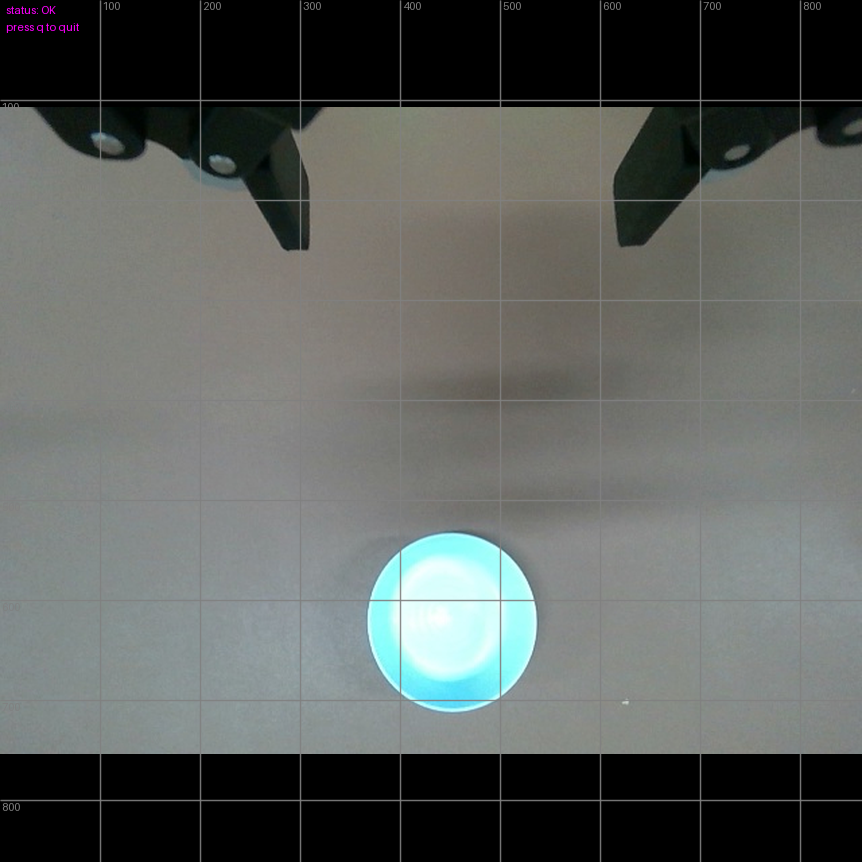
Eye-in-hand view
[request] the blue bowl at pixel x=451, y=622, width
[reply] 12.5cm, roughly.
